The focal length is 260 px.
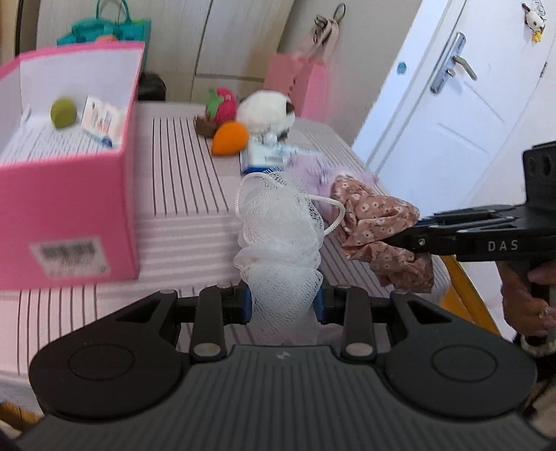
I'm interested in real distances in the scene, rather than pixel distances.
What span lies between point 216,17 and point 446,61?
84.1 centimetres

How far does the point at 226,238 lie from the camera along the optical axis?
0.224m

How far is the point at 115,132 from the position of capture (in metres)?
0.243

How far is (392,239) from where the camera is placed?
166mm

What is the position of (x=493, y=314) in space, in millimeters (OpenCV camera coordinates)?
(1198, 563, 1006)

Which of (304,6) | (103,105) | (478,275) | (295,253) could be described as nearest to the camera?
(295,253)

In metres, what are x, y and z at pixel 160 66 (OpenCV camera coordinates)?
(-0.483, -0.593, 0.832)

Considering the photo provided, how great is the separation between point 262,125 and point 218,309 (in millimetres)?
283

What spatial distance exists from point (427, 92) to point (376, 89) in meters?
0.178

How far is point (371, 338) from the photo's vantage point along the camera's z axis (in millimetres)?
64

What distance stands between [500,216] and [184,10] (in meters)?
1.091

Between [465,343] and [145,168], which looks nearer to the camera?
[465,343]

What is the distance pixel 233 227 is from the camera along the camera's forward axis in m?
0.236

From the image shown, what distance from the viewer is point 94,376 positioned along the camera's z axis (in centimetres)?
3.8

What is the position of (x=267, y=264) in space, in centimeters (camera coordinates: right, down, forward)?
(-0.6, 2.3, 11.8)

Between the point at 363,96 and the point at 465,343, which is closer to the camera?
the point at 465,343

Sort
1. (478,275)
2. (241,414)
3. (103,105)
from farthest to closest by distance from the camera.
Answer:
(478,275)
(103,105)
(241,414)

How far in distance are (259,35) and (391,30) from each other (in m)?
0.632

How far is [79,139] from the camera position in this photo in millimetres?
241

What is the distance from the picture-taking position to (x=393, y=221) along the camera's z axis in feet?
0.548

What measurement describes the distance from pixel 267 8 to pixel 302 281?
114.7 cm

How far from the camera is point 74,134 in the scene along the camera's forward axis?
243mm
